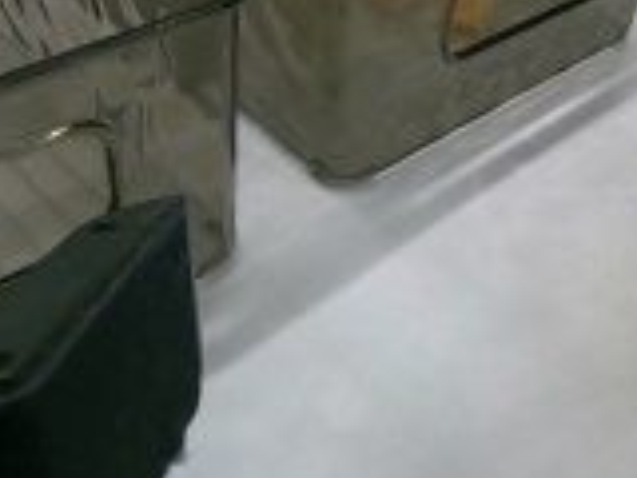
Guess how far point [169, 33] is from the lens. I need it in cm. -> Its depth is about 16.3 cm.
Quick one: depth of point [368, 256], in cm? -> Somewhere near 22.9 cm.
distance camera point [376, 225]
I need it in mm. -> Estimated at 237 mm.
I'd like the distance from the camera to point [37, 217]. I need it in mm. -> It's 230 mm away.
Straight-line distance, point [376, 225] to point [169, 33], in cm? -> Around 9.3 cm, point to point.
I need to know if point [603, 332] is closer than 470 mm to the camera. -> Yep
